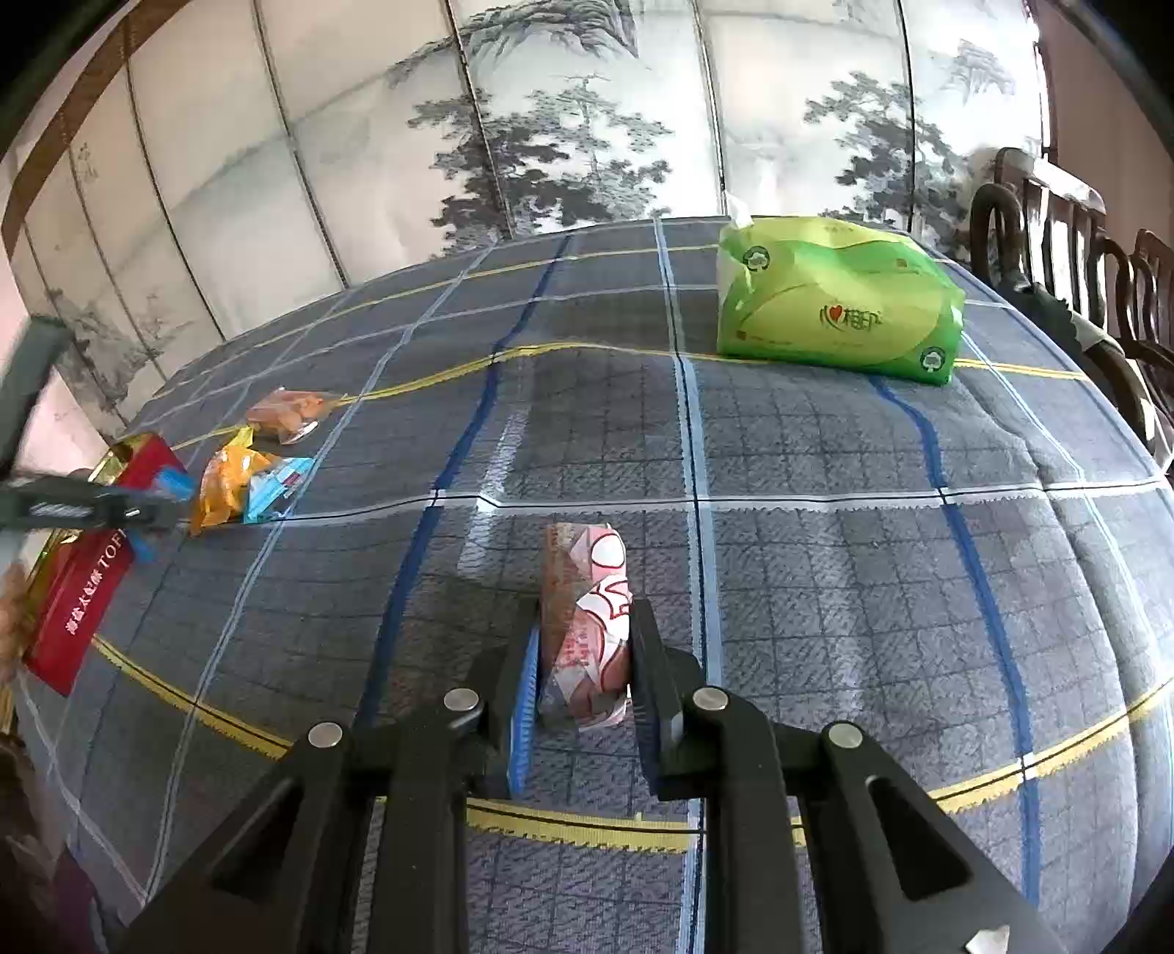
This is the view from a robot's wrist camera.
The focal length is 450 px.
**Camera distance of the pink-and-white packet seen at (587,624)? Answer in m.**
About 0.102 m

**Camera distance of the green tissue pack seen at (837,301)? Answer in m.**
About 0.177 m

